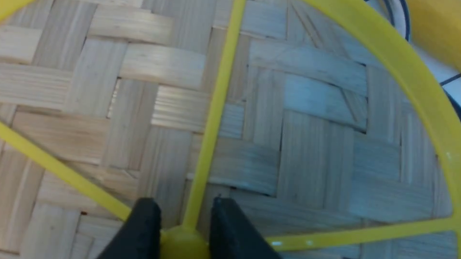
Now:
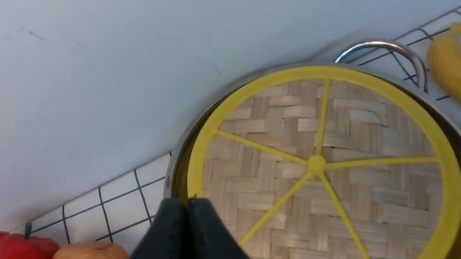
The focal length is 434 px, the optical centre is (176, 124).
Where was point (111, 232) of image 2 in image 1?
out of view
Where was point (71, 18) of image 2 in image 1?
out of view
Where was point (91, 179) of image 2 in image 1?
out of view
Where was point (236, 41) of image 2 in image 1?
out of view
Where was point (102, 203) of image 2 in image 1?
out of view
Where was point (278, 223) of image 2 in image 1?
out of view
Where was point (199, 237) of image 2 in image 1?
on the gripper
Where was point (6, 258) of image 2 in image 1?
out of view
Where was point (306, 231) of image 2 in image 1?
out of view
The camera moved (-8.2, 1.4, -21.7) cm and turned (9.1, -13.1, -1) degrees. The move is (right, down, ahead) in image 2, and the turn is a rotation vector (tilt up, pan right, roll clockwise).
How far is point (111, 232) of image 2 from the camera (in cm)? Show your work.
In image 1: out of view, so can't triangulate
Depth by eye ≈ 47.5 cm
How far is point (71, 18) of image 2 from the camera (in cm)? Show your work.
In image 1: out of view, so can't triangulate
Depth by eye ≈ 32.2 cm
